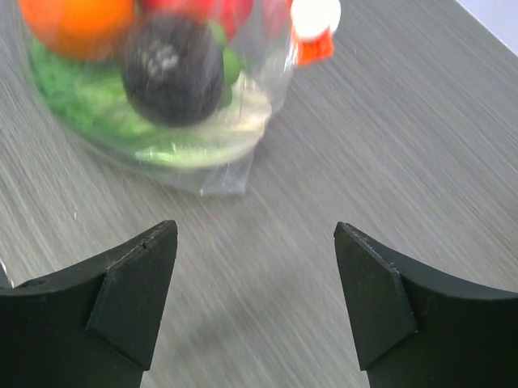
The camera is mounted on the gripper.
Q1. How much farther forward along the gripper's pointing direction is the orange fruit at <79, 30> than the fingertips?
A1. 9 centimeters.

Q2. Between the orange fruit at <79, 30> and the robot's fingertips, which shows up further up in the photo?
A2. The orange fruit at <79, 30>.

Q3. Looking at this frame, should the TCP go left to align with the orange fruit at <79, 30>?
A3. Yes.

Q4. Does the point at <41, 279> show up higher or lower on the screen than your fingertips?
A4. Lower.

